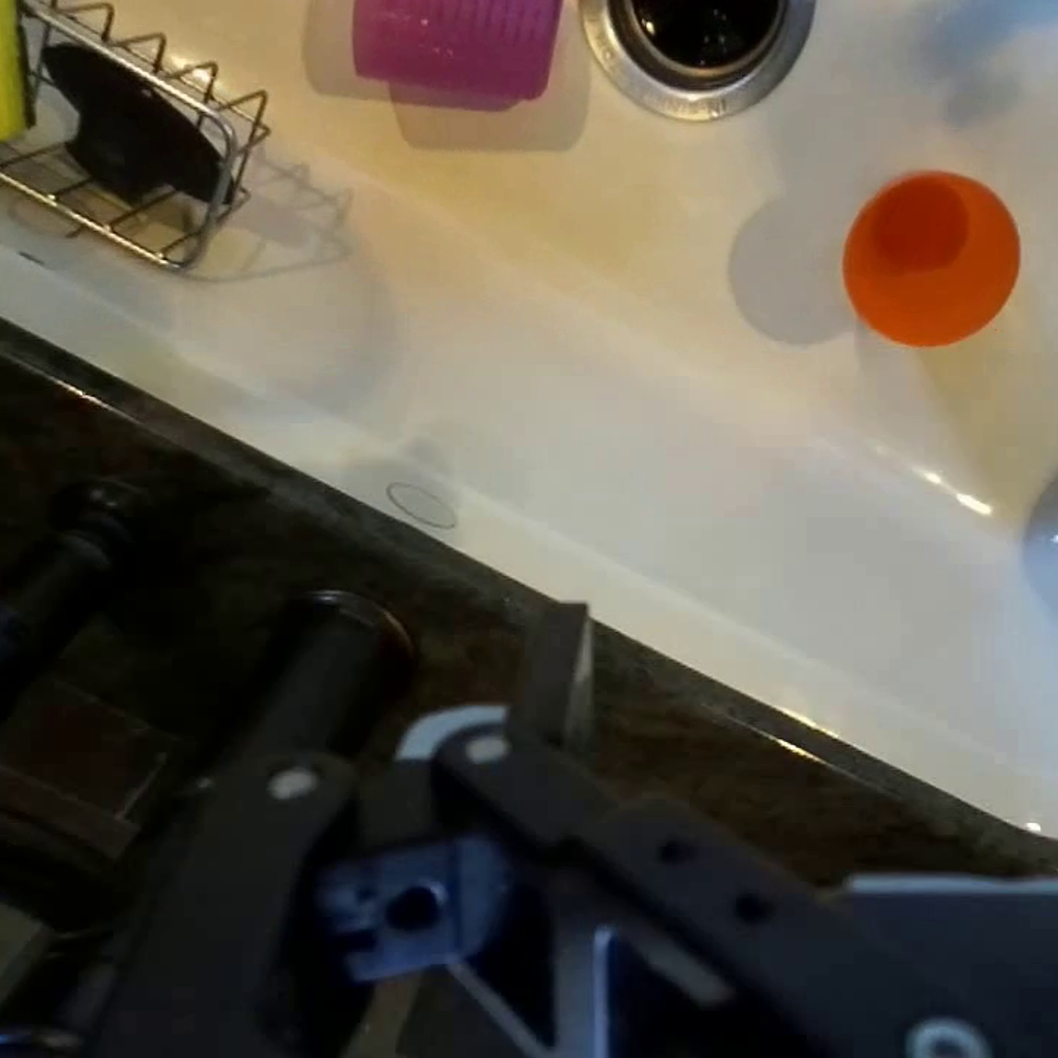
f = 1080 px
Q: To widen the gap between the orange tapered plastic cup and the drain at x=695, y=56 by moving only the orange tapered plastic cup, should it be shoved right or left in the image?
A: Right.
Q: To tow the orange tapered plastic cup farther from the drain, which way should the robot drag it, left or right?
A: Right.
